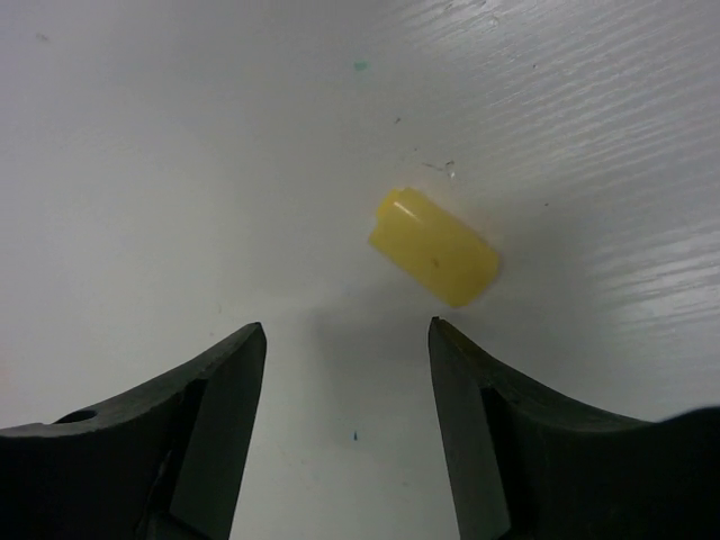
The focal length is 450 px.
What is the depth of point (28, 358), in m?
0.258
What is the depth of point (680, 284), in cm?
13.9
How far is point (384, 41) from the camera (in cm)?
14.2
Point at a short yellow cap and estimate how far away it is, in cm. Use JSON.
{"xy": [435, 246], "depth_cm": 15.8}
